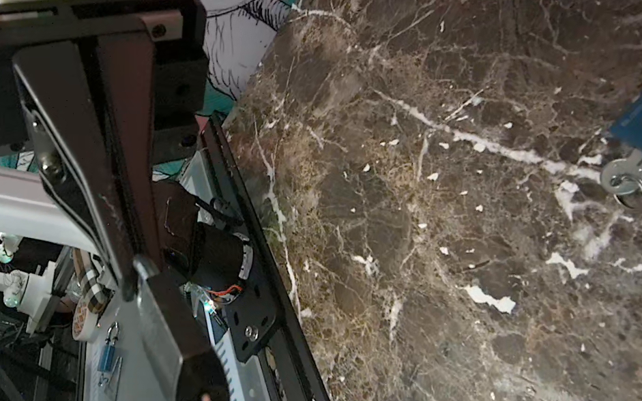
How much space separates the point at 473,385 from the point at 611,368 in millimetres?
67

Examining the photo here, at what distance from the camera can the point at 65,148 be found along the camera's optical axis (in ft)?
0.41

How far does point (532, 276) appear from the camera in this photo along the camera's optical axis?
298 millimetres

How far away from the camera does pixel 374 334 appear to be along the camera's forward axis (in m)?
0.36

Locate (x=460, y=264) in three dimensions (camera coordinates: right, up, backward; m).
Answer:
(0.083, -0.038, -0.331)

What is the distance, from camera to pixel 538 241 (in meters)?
0.30

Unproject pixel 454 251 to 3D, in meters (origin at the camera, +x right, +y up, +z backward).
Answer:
(0.081, -0.031, -0.338)

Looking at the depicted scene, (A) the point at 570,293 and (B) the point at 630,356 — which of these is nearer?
(B) the point at 630,356

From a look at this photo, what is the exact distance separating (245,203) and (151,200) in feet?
1.42

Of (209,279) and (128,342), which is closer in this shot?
(209,279)

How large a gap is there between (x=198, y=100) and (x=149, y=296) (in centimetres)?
10.9

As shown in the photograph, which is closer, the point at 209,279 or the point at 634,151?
the point at 634,151

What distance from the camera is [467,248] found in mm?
332

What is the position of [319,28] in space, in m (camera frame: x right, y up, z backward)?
(-0.007, 0.192, -0.566)

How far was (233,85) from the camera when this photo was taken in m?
0.74

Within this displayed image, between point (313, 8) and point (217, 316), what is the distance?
1.234 feet

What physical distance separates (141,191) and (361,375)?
0.27 meters

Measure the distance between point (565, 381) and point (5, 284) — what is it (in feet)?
4.38

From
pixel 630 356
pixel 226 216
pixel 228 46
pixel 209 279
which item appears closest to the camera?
pixel 630 356

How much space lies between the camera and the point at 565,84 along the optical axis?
32.3 cm

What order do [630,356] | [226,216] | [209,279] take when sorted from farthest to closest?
[226,216] → [209,279] → [630,356]

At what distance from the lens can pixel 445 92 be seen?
38.8cm

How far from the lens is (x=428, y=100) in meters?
0.40
